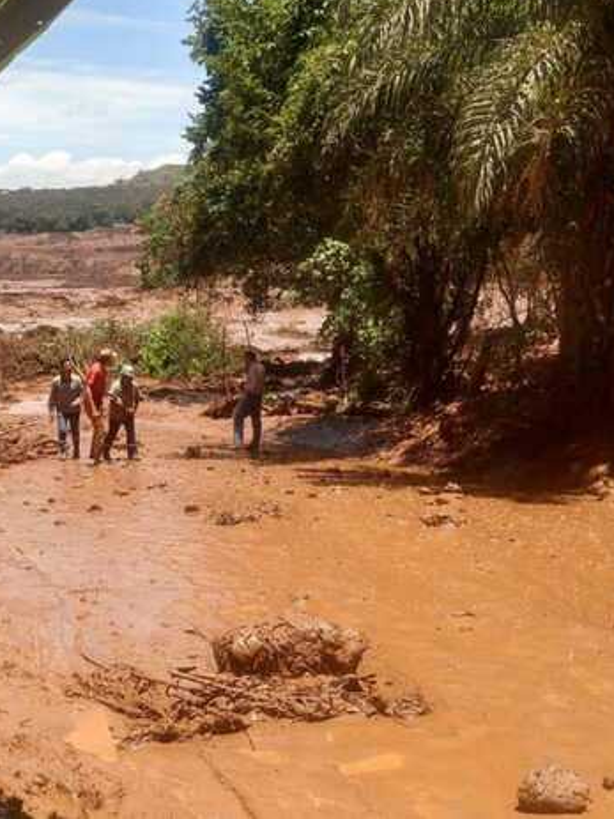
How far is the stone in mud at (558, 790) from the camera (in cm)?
412.5
